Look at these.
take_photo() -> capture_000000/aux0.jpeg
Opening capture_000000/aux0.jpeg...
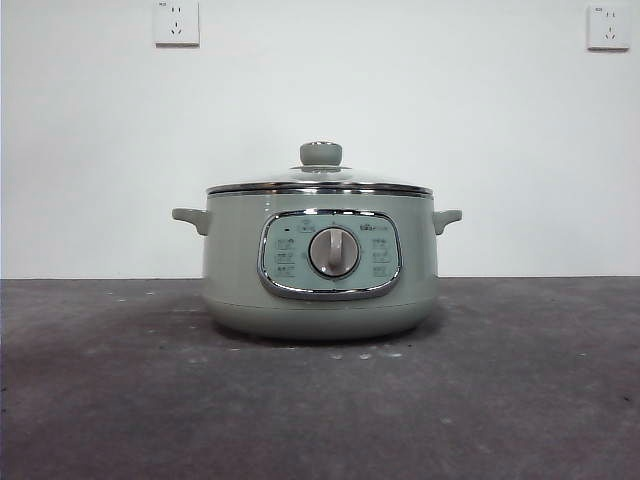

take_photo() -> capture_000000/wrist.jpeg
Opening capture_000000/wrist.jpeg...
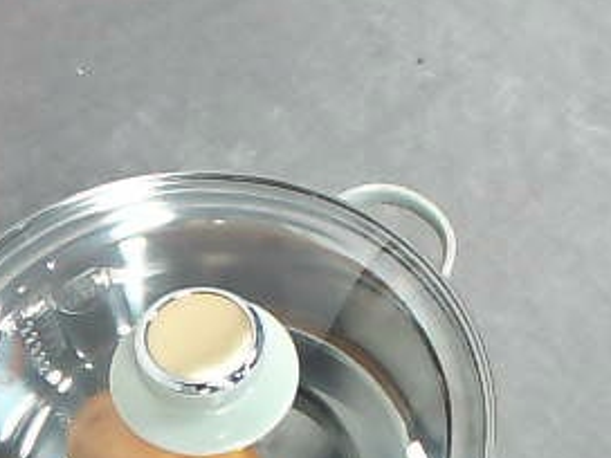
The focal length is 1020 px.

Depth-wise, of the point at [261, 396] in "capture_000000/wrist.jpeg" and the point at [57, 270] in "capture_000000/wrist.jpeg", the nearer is the point at [261, 396] in "capture_000000/wrist.jpeg".
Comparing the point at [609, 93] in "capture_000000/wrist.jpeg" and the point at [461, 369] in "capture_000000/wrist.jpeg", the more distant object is the point at [609, 93] in "capture_000000/wrist.jpeg".
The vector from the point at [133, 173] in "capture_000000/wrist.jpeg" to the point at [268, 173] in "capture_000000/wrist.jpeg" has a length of 8.3 cm.
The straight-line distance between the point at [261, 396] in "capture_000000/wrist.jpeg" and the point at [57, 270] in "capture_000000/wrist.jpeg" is 12.7 cm.
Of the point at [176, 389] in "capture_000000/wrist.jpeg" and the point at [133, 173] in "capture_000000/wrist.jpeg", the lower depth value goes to the point at [176, 389] in "capture_000000/wrist.jpeg".
